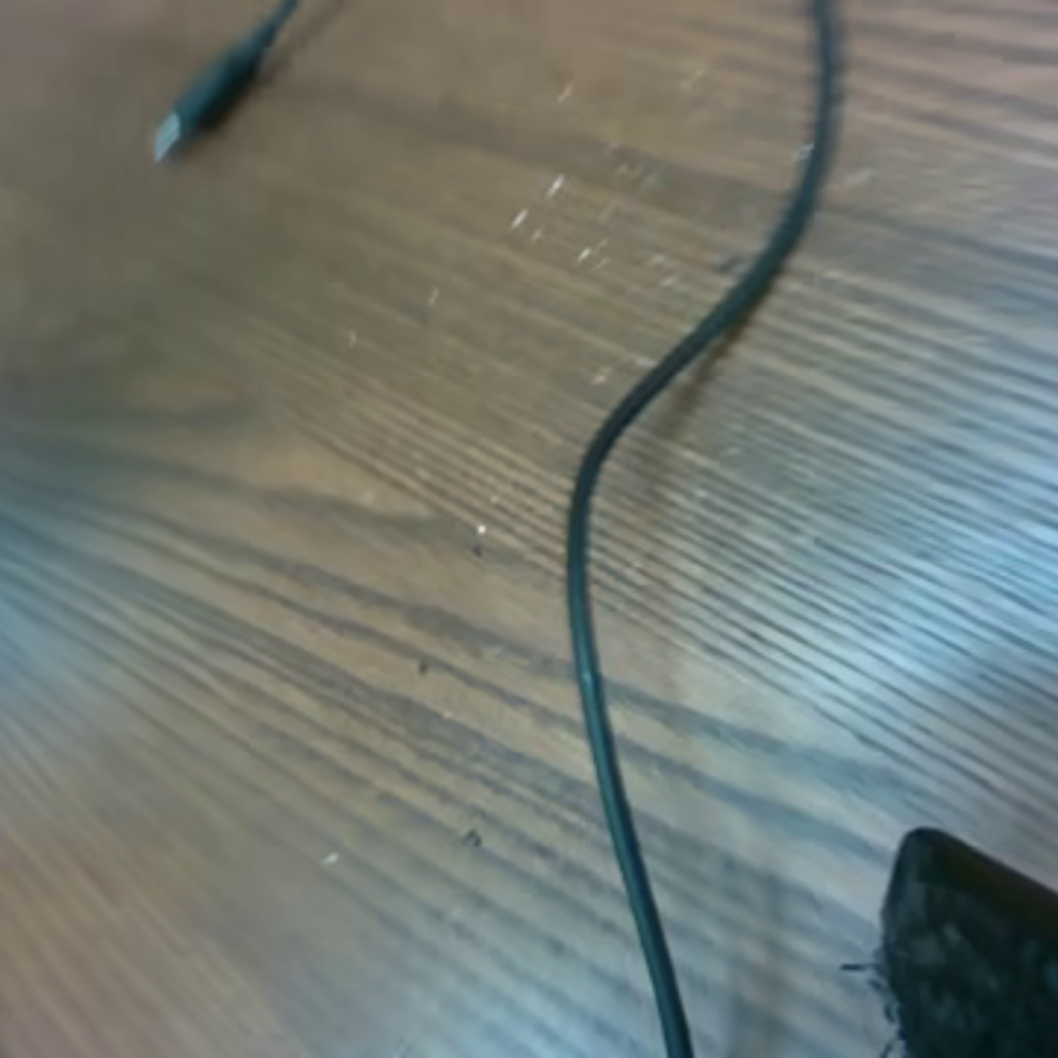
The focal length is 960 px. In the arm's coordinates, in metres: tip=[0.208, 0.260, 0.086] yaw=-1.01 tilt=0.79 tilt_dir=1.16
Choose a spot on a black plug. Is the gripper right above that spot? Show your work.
Black plug: pixel (224, 83)
Spot straight below the gripper: (694, 802)
Offset right in the picture: about -0.124 m
Offset up in the picture: about 0.195 m
Picture right, in the arm's axes = (cos(yaw), sin(yaw)) = (cos(-1.01), sin(-1.01)) = (0.532, -0.847)
Picture up, in the arm's axes = (-sin(yaw), cos(yaw)) = (0.847, 0.532)
Move = offset right * picture right + offset up * picture up = -0.124 * (0.532, -0.847) + 0.195 * (0.847, 0.532) = (0.099, 0.209) m
Target = tip + move = (0.208, 0.260) + (0.099, 0.209) = (0.307, 0.469) m
Distance to move = sqrt(0.099^2 + 0.209^2) = 0.231 m
Lined up (within 0.02 m)? 0.231 >= 0.02, so no
